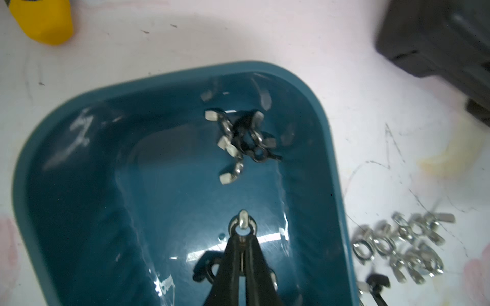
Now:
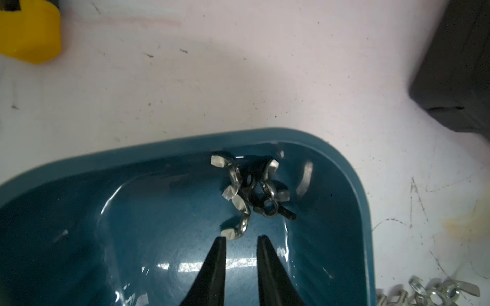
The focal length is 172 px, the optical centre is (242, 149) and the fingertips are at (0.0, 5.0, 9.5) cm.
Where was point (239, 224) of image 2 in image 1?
[234, 168]
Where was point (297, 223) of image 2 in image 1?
[283, 163]
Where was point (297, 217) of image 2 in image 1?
[284, 158]
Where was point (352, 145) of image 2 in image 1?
[328, 98]
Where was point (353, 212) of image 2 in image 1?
[320, 135]
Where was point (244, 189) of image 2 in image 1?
[236, 137]
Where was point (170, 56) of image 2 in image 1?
[163, 31]
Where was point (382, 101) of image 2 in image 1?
[352, 56]
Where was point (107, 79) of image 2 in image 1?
[112, 55]
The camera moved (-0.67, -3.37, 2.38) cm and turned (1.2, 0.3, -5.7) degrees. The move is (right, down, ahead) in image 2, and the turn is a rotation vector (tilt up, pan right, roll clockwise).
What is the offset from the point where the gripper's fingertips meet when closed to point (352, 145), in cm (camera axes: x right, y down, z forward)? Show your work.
In image 1: (328, 98)
Lens distortion: small, but non-square pixels can throw off triangulation
Depth ≈ 15.5 cm
Right of the camera = (x - centre x) × depth / focal length = (352 - 242) × 15.5 / 172 = 9.9 cm
Down from the camera = (y - centre y) × depth / focal length = (145 - 149) × 15.5 / 172 = -0.4 cm
From the fingertips = (right, down, depth) - fingertips = (9.9, -0.4, 15.5) - (0.0, 5.0, 9.5) = (9.9, -5.4, 6.0) cm
Between the fingers? no
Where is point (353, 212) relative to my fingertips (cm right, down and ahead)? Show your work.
In image 1: (320, 135)
Lens distortion: small
With the camera's turn undone = (320, 135) rotated by (-1.2, -0.3, 5.7) degrees = (320, 146)
Parallax in y = 146 - 212 = -66 px
Pixels from centre = 146 - 149 = -3 px
Depth = (focal length × move down - pixels from centre × move ahead) / parallax = (172 × (-3.37) - (-3) × 2.38) / (-66) = (-579.64 - (-7.14)) / (-66) = -572.5 / (-66) = 8.7 cm
Right of the camera ≈ 5.6 cm
Down from the camera ≈ 3.0 cm
From the fingertips = (right, down, depth) - fingertips = (5.6, 3.0, 8.7) - (0.0, 5.0, 9.5) = (5.6, -2.0, -0.8) cm
Between the fingers? no
